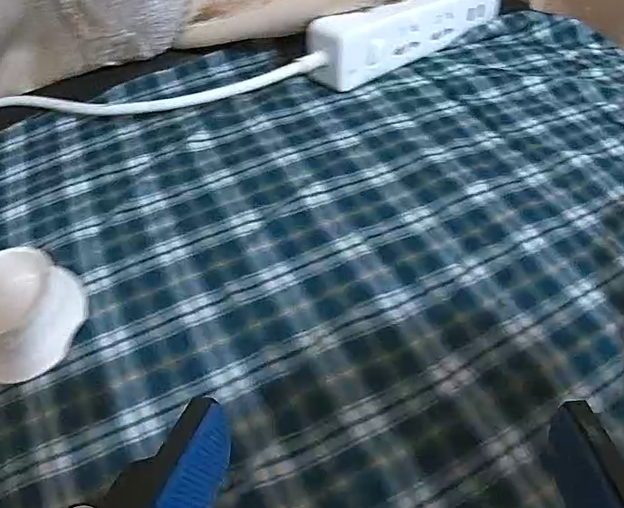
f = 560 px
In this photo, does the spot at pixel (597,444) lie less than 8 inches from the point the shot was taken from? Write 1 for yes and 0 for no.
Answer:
1
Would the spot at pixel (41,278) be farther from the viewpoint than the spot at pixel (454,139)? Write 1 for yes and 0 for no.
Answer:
0
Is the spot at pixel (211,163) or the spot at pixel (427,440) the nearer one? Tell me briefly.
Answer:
The spot at pixel (427,440).
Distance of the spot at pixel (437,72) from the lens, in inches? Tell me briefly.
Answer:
Its depth is about 14.7 inches.
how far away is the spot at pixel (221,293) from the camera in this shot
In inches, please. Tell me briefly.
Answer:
Maybe 9.5 inches.
